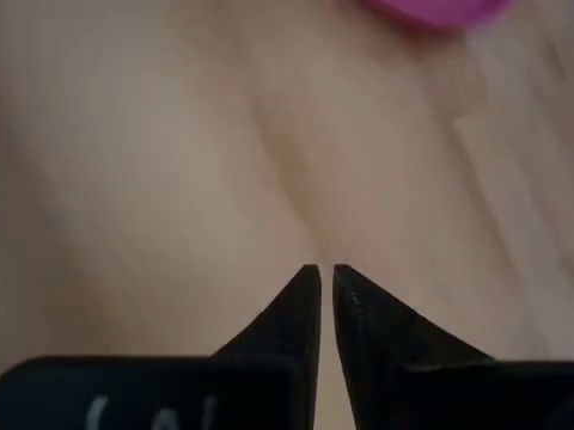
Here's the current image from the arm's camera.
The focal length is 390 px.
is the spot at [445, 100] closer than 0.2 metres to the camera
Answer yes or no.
no
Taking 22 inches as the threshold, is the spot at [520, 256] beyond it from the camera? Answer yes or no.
no
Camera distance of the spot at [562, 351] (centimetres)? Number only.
30
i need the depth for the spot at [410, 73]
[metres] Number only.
0.27
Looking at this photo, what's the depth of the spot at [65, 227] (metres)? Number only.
0.19
